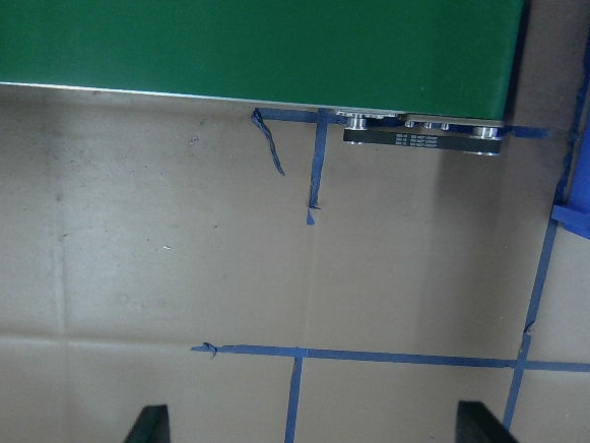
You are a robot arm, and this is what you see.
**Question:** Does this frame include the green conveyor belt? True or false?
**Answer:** true

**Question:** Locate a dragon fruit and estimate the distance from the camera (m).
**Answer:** not in this picture

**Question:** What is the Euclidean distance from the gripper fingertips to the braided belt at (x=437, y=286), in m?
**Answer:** no braided belt in view

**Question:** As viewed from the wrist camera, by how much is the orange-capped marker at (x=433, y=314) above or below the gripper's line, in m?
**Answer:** not in this picture

